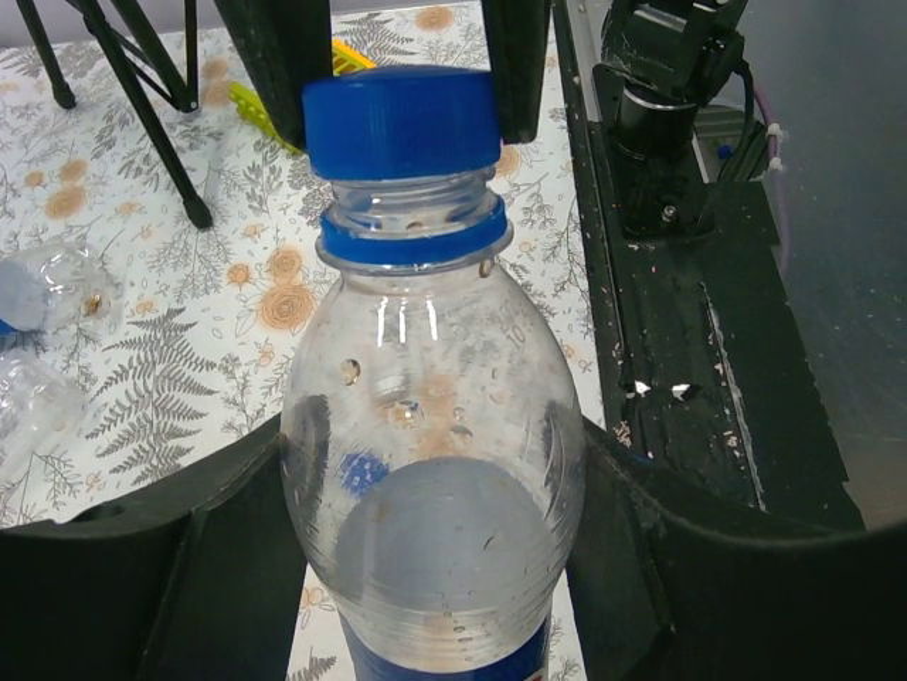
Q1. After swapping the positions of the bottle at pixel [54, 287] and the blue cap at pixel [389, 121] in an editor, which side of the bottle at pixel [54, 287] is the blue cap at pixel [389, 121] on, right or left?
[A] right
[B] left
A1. [B]

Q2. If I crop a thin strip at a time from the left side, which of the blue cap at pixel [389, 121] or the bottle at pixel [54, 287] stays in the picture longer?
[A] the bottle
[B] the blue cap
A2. [B]

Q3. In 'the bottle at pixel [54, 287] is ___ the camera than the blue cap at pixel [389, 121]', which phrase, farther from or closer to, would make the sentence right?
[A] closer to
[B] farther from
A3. [B]

